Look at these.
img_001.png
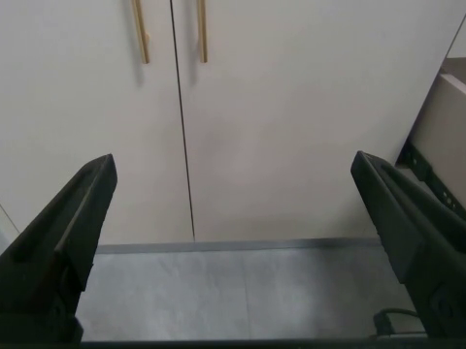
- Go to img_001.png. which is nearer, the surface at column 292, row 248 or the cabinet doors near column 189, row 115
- The cabinet doors near column 189, row 115
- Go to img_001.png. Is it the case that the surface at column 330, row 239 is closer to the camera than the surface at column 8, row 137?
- No
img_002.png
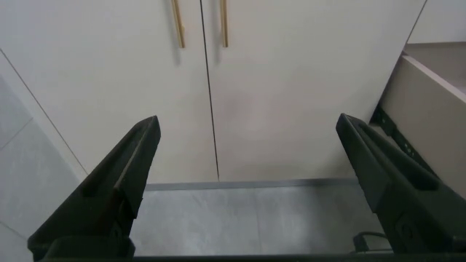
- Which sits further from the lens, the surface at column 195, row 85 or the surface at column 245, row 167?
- The surface at column 245, row 167
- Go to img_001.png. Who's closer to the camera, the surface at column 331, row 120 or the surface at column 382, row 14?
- The surface at column 382, row 14
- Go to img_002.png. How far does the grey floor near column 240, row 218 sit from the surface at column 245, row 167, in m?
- Around 0.19 metres
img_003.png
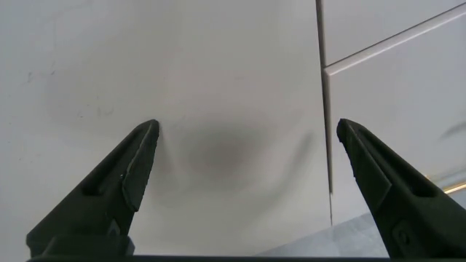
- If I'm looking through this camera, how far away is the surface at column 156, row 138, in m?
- Around 0.15 metres
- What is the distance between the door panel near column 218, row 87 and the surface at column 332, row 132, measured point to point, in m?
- Around 0.11 metres
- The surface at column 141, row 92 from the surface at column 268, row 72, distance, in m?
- Around 0.07 metres
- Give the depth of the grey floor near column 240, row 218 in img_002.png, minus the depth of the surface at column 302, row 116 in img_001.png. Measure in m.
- 0.24 metres
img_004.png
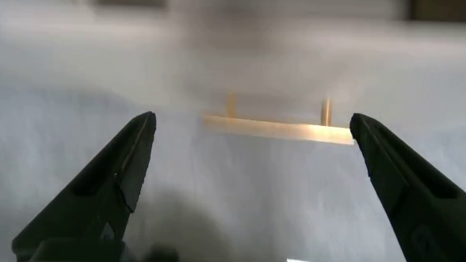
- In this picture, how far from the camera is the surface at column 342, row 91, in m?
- Around 0.33 metres
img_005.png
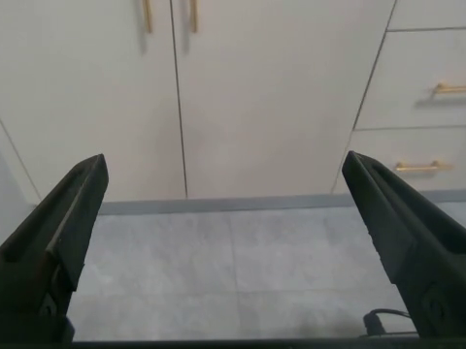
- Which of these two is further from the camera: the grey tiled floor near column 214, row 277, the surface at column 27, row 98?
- The grey tiled floor near column 214, row 277
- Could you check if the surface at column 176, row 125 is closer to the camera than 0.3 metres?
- No
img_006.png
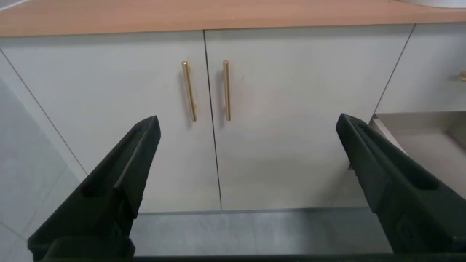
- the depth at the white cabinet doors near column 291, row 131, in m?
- Around 0.64 metres
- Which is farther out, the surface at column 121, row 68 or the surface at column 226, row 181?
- The surface at column 226, row 181
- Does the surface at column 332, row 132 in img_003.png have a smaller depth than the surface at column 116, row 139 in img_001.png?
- Yes
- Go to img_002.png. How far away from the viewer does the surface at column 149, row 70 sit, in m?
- Around 0.51 metres
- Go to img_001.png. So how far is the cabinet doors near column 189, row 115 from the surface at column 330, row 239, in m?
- Around 0.58 metres
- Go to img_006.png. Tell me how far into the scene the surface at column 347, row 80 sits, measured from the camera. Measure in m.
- Around 0.54 metres
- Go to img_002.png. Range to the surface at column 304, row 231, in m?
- Around 0.77 metres
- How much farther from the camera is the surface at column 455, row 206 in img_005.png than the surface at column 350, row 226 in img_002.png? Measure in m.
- 0.35 metres
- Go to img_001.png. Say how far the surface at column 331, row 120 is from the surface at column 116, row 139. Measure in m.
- Around 0.39 metres
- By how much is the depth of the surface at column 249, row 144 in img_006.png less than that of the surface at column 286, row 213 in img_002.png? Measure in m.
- 0.15 metres
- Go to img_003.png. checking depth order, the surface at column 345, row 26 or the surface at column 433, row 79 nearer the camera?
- The surface at column 345, row 26
